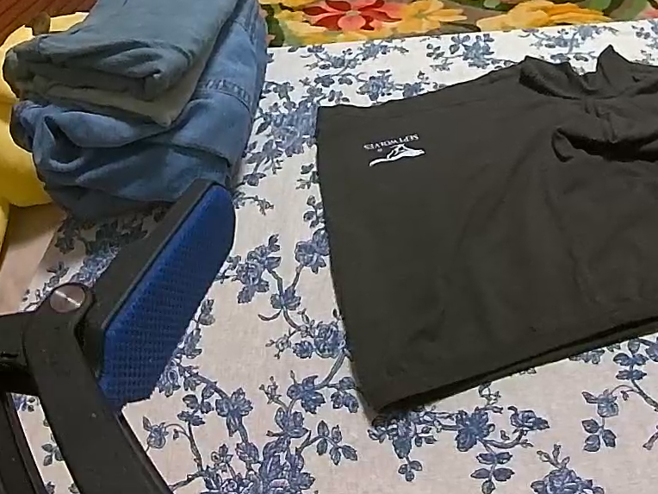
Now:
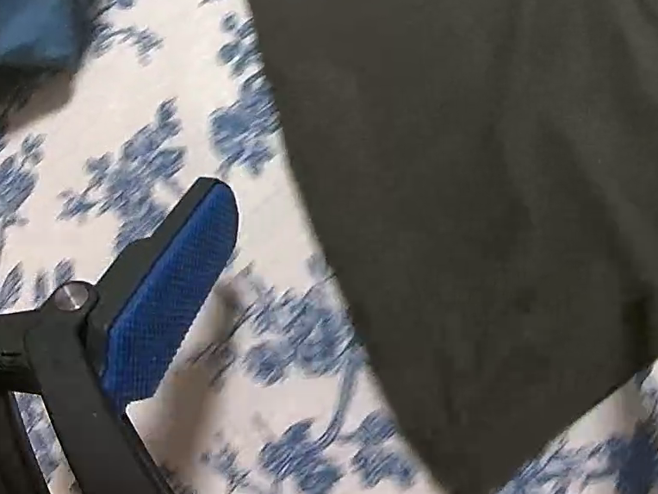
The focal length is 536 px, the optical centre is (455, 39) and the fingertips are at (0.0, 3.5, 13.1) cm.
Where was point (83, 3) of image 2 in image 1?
[230, 179]
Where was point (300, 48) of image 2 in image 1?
[345, 216]
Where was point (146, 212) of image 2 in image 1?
[257, 282]
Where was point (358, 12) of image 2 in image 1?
[379, 202]
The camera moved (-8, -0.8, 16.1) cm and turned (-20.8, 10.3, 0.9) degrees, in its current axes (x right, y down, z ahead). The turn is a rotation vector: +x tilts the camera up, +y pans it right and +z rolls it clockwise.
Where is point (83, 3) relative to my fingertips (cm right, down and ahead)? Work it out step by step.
Same point in image 1: (230, 179)
Lens distortion: too large to triangulate
Depth: about 17.3 cm
Right of the camera: about -14.6 cm
Down from the camera: about -1.4 cm
From the fingertips = (right, down, depth) - fingertips = (-14.6, -1.4, 17.3) - (0.0, 3.5, 13.1) = (-14.6, -4.9, 4.2) cm
Between the fingers? no
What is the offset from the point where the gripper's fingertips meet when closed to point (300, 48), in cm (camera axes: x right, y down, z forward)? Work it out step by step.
Same point in image 1: (345, 216)
Lens distortion: too large to triangulate
Depth: about 18.1 cm
Right of the camera: about -5.4 cm
Down from the camera: about 0.3 cm
From the fingertips = (right, down, depth) - fingertips = (-5.4, 0.3, 18.1) - (0.0, 3.5, 13.1) = (-5.4, -3.2, 5.0) cm
Between the fingers? no
